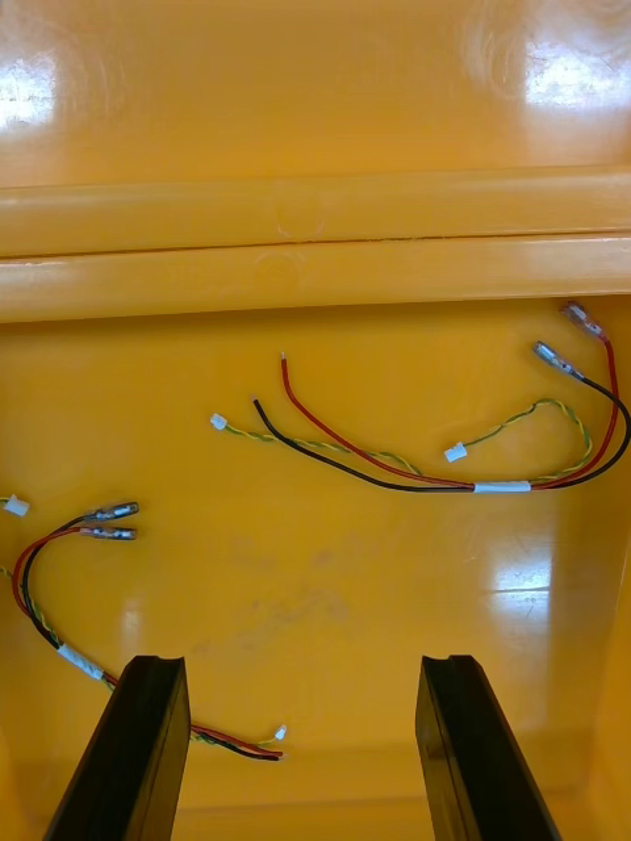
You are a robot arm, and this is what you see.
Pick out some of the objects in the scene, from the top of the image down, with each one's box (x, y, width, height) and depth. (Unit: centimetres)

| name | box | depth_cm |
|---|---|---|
| red black wire harness | [254, 302, 377, 191] | 21.7 |
| red black wire harness | [12, 503, 272, 259] | 21.8 |

